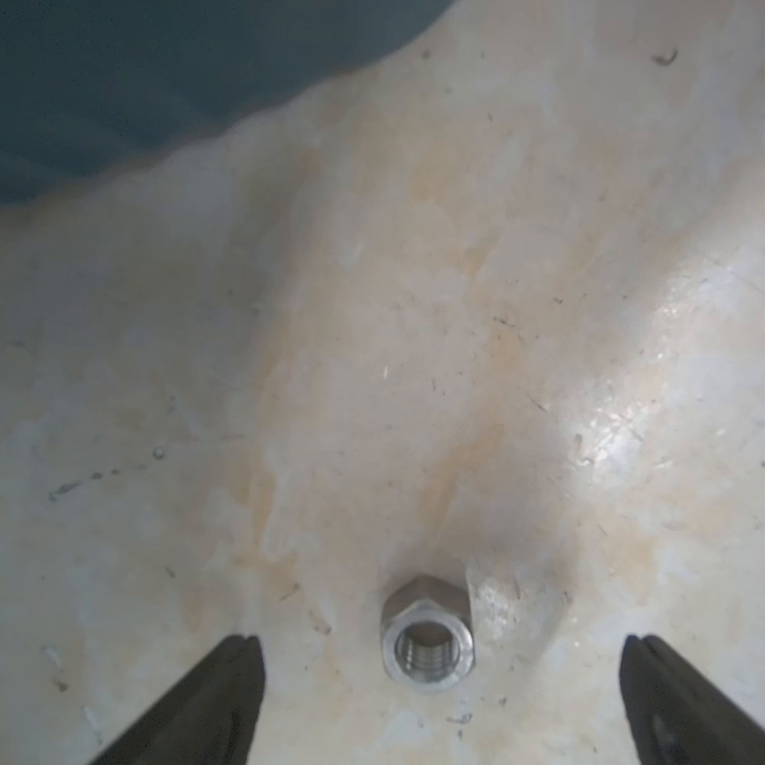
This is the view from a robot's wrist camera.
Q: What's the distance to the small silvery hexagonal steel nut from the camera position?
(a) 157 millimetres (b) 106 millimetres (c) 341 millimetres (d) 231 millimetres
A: (b)
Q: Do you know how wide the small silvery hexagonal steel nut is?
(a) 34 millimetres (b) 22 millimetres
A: (b)
